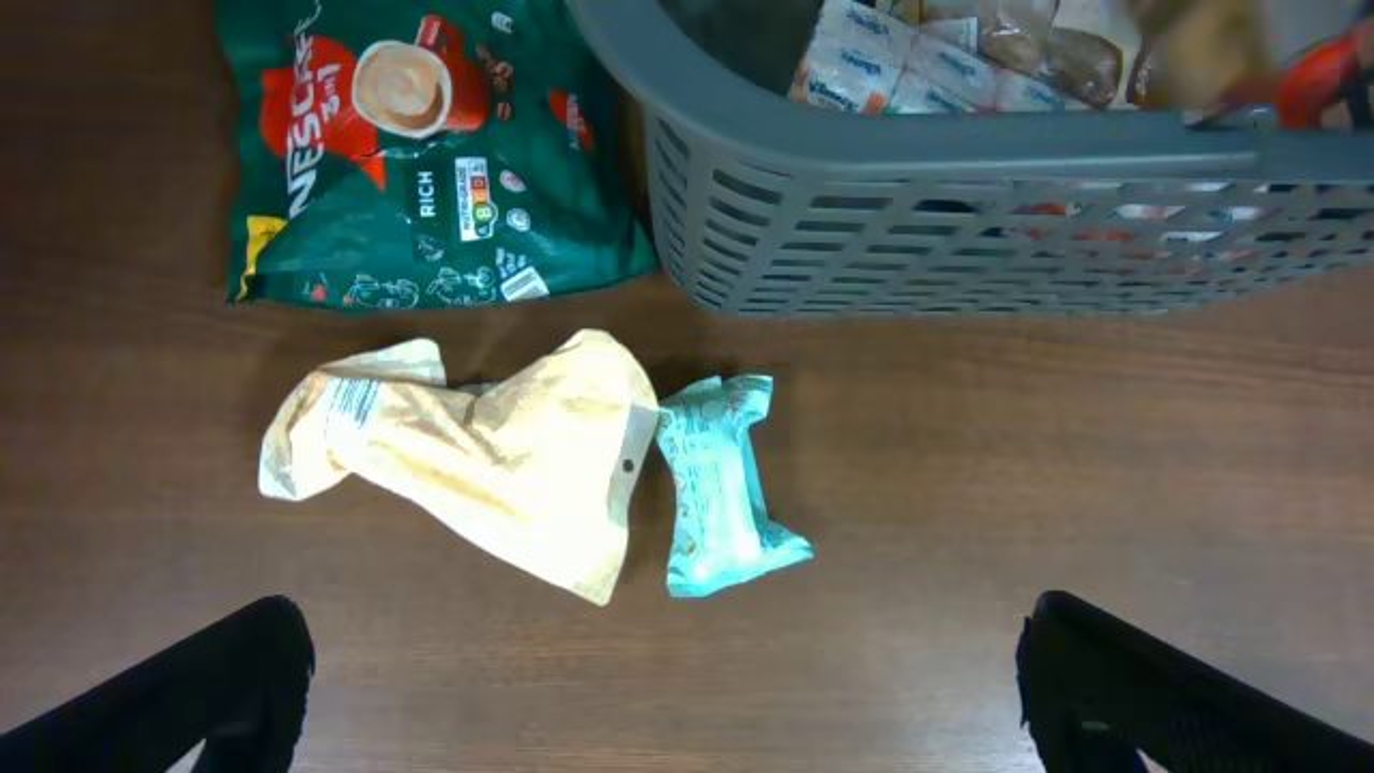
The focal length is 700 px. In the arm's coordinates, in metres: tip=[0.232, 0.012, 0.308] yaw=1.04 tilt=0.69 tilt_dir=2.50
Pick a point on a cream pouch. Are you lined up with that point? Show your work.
Cream pouch: at (484, 456)
Going straight down, the gripper lands at: (634, 569)
Error right in the image ≈ -0.084 m
Error up in the image ≈ 0.060 m
Image right, in the arm's axes = (cos(yaw), sin(yaw)) = (cos(1.04), sin(1.04)) = (0.506, 0.862)
Image up, in the arm's axes = (-sin(yaw), cos(yaw)) = (-0.862, 0.506)
Move = error right · image right + error up · image up = -0.084 · (0.506, 0.862) + 0.060 · (-0.862, 0.506) = (-0.094, -0.042) m
New position = tip + move = (0.232, 0.012) + (-0.094, -0.042) = (0.138, -0.030) m
Length of the move = √((-0.094)² + (-0.042)²) = 0.103 m
Lined up (within 0.02 m)? 0.103 ≥ 0.02, so no
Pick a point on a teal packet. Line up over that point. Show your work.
Teal packet: at (720, 484)
Going straight down, the gripper lands at: (634, 569)
Error right in the image ≈ 0.044 m
Error up in the image ≈ 0.047 m
Image right, in the arm's axes = (cos(yaw), sin(yaw)) = (cos(1.04), sin(1.04)) = (0.506, 0.862)
Image up, in the arm's axes = (-sin(yaw), cos(yaw)) = (-0.862, 0.506)
Move = error right · image right + error up · image up = 0.044 · (0.506, 0.862) + 0.047 · (-0.862, 0.506) = (-0.018, 0.062) m
New position = tip + move = (0.232, 0.012) + (-0.018, 0.062) = (0.214, 0.074) m
Length of the move = √((-0.018)² + 0.062²) = 0.065 m
Lined up to begin with (within 0.02 m)? 0.065 ≥ 0.02, so no
